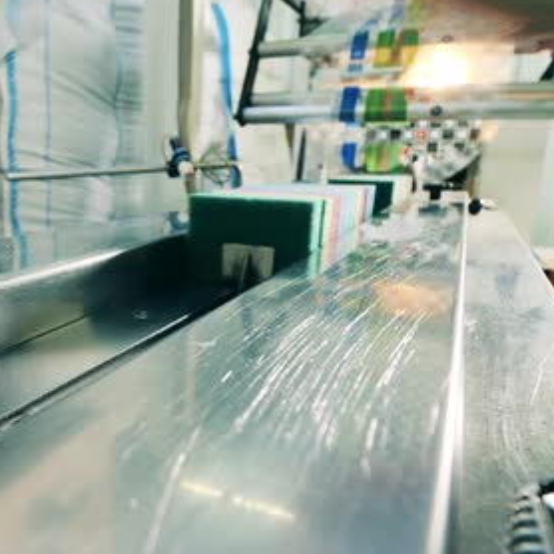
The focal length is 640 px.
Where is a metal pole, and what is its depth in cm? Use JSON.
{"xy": [425, 110], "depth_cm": 83.0}
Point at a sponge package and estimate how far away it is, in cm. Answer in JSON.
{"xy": [276, 228], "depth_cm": 45.7}
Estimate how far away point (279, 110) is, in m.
0.889
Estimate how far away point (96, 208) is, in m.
0.914
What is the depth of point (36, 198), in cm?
83.0
